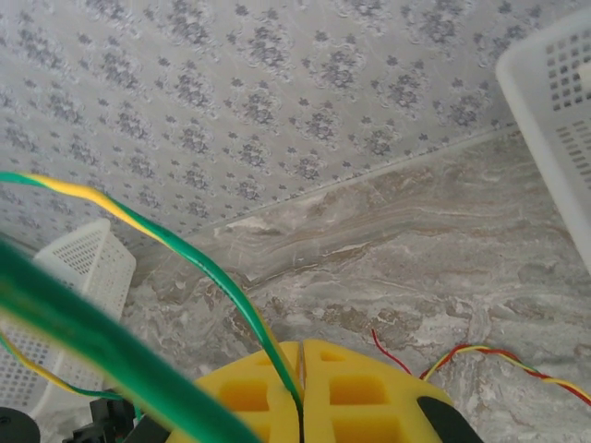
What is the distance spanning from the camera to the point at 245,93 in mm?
452

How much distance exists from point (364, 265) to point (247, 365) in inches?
15.56

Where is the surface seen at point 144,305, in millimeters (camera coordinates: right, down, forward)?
(-279, 152, 657)

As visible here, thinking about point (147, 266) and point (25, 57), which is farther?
point (147, 266)

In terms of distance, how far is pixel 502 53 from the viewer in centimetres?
37.8

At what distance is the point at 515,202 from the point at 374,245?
0.167m

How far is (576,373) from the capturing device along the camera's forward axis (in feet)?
0.977

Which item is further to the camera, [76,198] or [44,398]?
[76,198]

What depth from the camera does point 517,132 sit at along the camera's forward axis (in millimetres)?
440

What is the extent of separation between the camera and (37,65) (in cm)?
43.1

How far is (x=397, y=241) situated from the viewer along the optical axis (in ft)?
1.481

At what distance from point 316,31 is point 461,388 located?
0.387 m

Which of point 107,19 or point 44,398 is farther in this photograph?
point 44,398

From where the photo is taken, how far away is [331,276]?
0.478 m

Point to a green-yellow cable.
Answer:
(226, 281)

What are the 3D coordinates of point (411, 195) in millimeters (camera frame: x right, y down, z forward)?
(152, -35, 476)

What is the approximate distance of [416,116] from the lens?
18.48 inches

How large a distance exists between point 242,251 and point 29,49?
1.241ft
